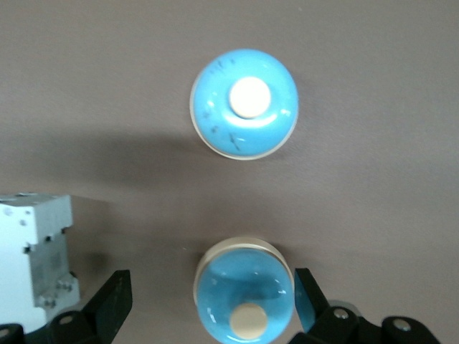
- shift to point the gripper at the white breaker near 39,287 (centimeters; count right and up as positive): -10, 0
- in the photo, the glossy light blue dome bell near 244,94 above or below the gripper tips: above
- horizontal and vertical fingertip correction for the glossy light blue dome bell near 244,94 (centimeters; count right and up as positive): 2, 10
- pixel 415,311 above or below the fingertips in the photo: below
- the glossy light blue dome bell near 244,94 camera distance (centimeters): 13
